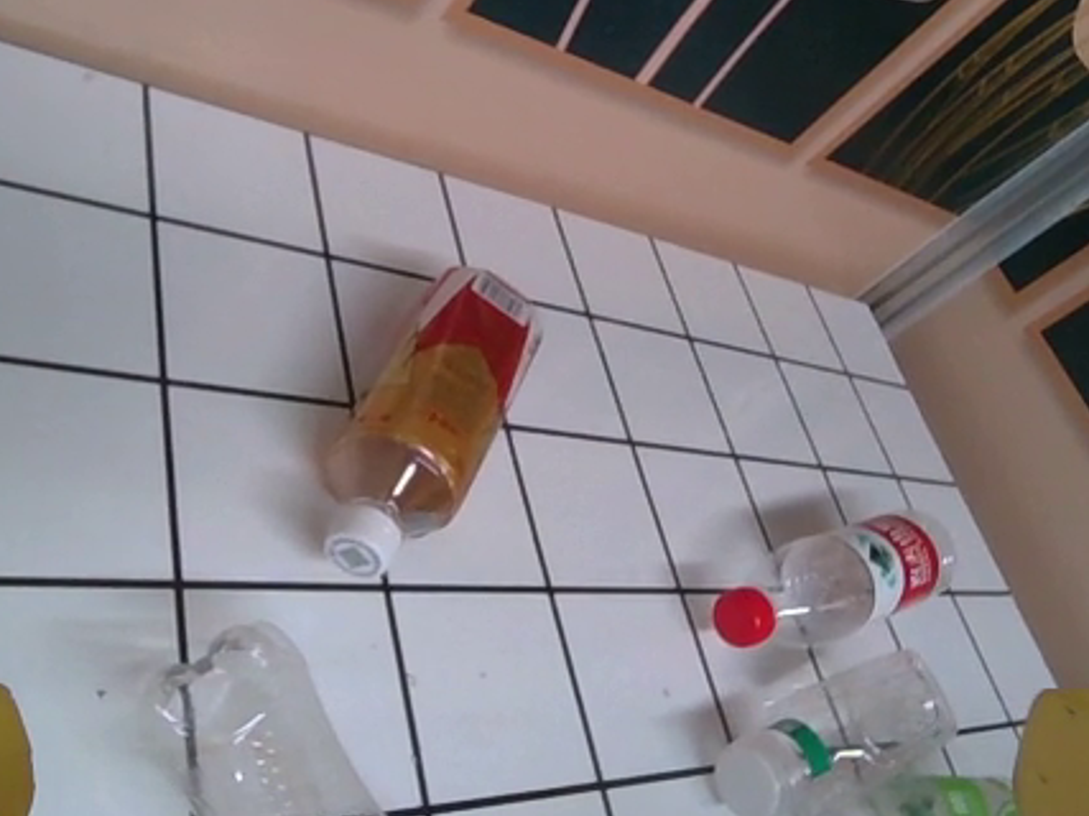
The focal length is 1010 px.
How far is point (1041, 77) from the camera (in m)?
0.785
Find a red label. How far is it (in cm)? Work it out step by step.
Location: (437, 409)
Endpoints: (404, 339), (506, 403)
Apparent size = √((506 - 404)² + (403 - 339)²) = 120 px
Actual size ≈ 5.9 cm
Distance = focal length · actual size / apparent size = 1010 · 5.9 / 120 = 49.7 cm
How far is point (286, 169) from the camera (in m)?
0.597
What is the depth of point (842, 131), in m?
0.775
